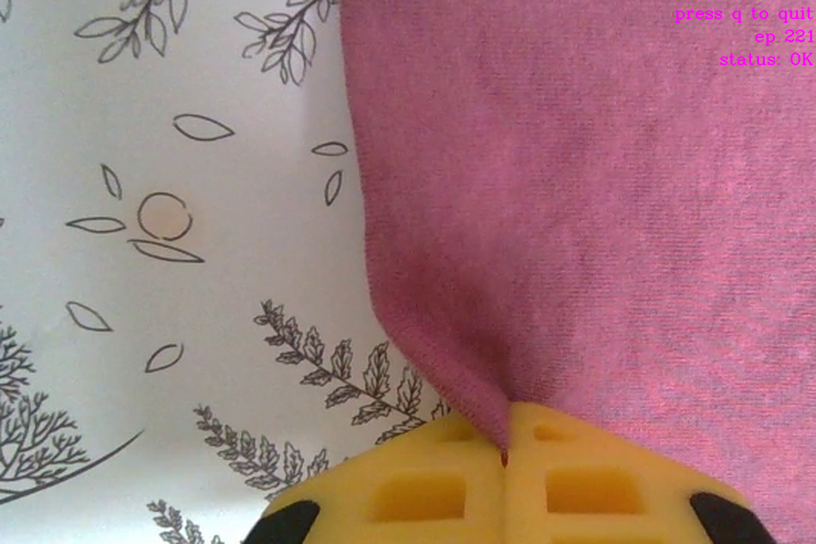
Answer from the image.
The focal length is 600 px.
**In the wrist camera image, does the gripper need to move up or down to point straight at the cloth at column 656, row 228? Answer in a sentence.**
To aim directly at the cloth at column 656, row 228, the end effector must shift, in its own camera frame, up.

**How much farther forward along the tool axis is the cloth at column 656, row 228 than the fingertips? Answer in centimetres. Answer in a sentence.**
The fingertips would draw even with the cloth at column 656, row 228 after a forward move of 0.7 centimeters.

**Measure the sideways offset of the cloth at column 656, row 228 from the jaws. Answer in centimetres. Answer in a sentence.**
The lateral offset of the cloth at column 656, row 228 from the gripper fingertips is 2.2 centimeters to the right.

